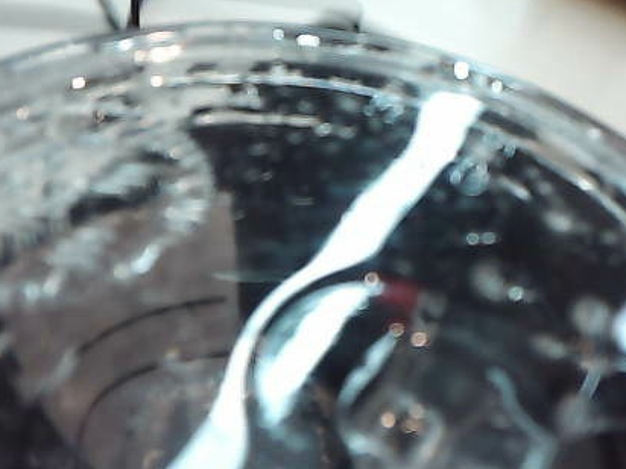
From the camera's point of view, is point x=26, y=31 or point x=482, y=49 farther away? point x=482, y=49
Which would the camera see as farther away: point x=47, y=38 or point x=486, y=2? point x=486, y=2
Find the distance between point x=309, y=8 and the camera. 14.9 in
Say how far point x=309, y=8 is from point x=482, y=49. 3.9 in
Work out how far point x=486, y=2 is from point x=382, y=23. 3.2 in
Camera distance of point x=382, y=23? 15.1 in
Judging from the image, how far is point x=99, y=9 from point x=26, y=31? 1.5 in
